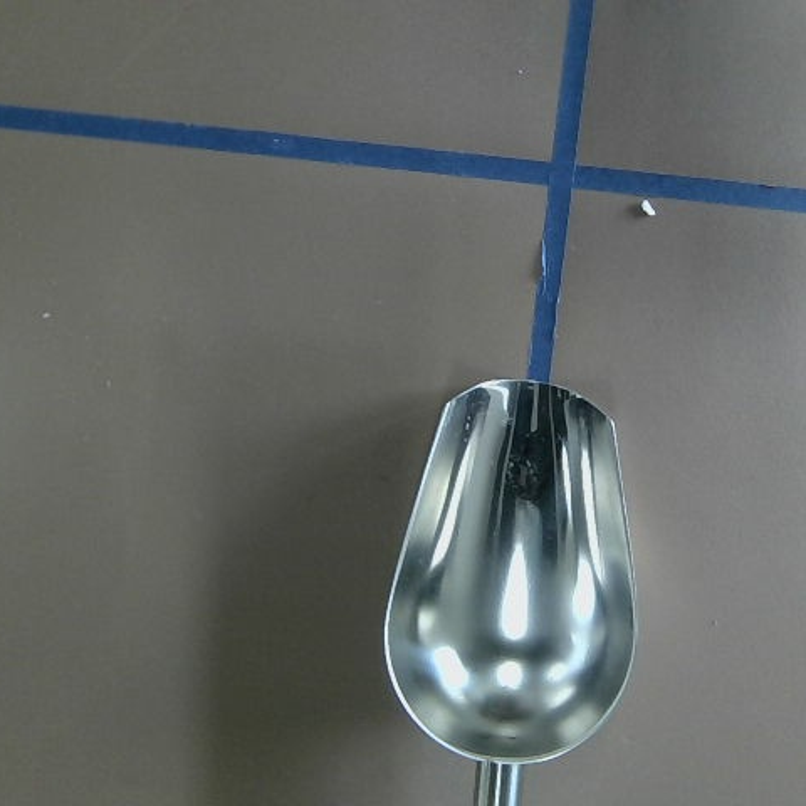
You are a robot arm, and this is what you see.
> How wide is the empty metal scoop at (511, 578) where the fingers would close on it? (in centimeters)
9.7 cm
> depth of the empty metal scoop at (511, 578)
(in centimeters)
31.0 cm
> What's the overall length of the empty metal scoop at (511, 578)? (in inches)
5.9 in
